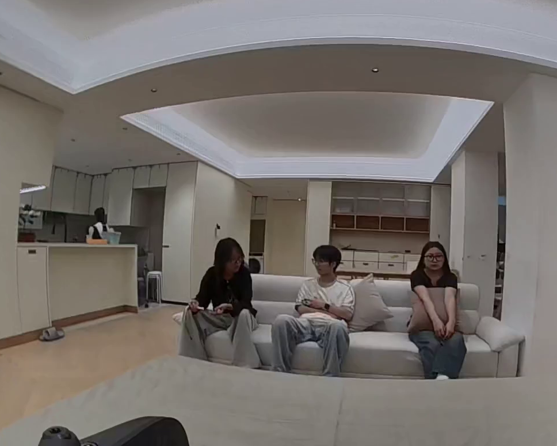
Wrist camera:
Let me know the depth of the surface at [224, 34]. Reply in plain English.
The camera depth at the surface at [224, 34] is 2.3 m.
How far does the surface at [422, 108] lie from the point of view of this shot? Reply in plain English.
The surface at [422, 108] sits 3.4 m from the camera.
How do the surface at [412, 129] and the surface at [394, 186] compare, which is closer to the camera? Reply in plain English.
Of the surface at [412, 129] and the surface at [394, 186], nearest the camera position is the surface at [412, 129].
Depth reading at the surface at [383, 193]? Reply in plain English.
The range from the camera to the surface at [383, 193] is 5.9 m.
